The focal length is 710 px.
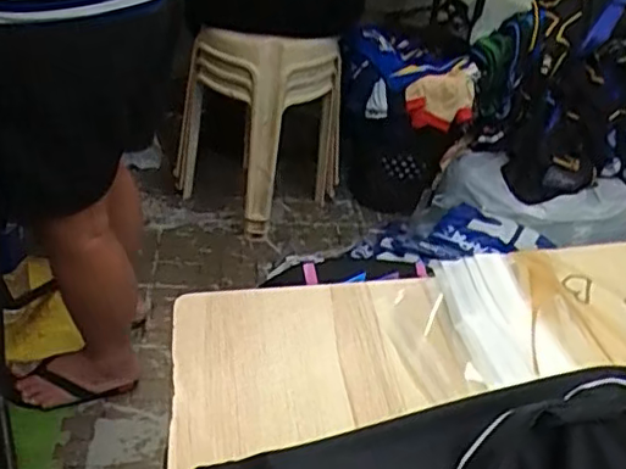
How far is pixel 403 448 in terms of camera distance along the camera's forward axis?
1.557ft

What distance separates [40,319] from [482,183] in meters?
1.127

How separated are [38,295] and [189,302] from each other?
3.024 ft

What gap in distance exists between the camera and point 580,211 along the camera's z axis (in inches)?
67.10

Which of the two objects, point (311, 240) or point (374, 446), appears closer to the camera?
point (374, 446)

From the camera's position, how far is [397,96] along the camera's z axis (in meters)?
1.745

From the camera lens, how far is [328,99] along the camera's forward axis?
174.4 cm

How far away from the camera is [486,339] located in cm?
55.4

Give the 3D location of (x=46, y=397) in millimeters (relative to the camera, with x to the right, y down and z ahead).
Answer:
(-485, 299, 1262)

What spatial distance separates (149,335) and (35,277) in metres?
0.262

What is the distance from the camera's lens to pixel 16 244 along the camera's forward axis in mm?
1307

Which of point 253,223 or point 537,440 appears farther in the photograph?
point 253,223

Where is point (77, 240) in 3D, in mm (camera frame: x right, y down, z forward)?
(-364, 9, 1073)

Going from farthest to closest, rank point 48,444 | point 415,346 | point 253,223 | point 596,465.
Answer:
1. point 253,223
2. point 48,444
3. point 415,346
4. point 596,465

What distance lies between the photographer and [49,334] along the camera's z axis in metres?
1.550

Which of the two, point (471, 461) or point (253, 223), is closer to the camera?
point (471, 461)

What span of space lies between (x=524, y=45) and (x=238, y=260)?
0.872 meters

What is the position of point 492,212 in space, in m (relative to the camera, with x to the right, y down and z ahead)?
(0.433, -0.053, 1.739)

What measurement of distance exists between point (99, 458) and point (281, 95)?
0.851m

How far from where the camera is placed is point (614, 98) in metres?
1.779

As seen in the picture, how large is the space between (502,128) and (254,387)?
56.23 inches

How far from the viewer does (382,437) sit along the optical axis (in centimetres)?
48.3

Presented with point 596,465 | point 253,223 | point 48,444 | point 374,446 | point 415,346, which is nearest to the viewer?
point 596,465
